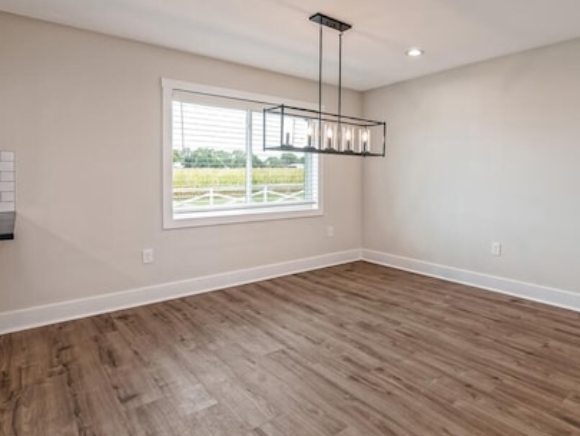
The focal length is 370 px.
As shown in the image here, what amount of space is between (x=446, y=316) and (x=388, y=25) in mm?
2623

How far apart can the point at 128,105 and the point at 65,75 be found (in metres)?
0.51

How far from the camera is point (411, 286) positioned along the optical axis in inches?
163

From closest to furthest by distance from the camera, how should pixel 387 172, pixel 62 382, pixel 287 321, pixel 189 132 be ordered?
pixel 62 382
pixel 287 321
pixel 189 132
pixel 387 172

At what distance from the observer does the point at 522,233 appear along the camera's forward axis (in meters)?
3.52

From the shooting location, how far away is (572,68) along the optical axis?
117 inches

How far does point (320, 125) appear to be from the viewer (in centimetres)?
292

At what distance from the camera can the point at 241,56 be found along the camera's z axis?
13.2 feet

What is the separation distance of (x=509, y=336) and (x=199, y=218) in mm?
3205

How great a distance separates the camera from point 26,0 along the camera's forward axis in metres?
3.02

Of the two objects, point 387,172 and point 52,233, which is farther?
point 387,172

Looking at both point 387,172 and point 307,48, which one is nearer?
point 307,48

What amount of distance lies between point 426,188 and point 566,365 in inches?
104

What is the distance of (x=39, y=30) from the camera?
3382 millimetres

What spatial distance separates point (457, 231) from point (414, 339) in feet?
6.13

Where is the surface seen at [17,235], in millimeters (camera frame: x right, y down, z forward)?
(-2139, 121, 3469)

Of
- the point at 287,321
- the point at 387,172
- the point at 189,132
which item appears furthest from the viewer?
the point at 387,172

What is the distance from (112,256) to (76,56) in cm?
180

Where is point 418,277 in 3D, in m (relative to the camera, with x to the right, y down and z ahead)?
(1.64, 0.74, 4.46)

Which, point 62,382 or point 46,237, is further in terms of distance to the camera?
point 46,237

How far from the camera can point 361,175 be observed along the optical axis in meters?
5.48

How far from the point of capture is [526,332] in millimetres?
2780

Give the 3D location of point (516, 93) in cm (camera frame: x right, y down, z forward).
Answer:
(239, -131, 344)
